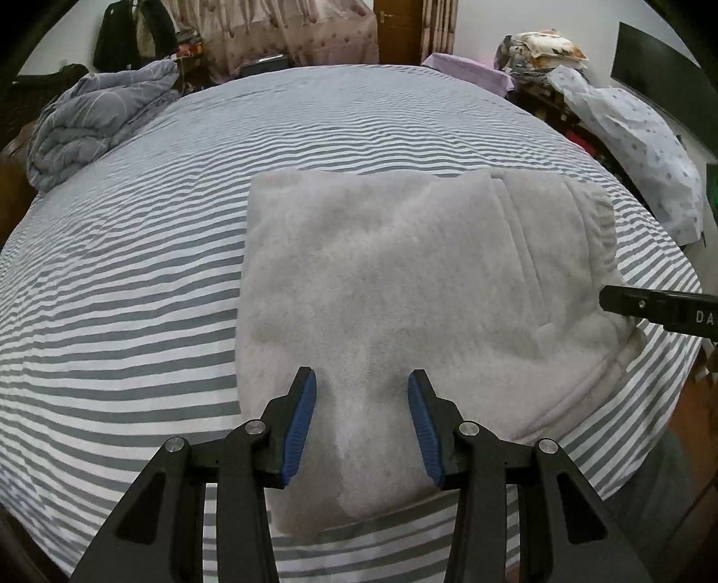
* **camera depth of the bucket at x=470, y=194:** no bucket in this image
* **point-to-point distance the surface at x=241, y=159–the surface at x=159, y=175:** 159 millimetres
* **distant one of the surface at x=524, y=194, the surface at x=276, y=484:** the surface at x=524, y=194
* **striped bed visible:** yes
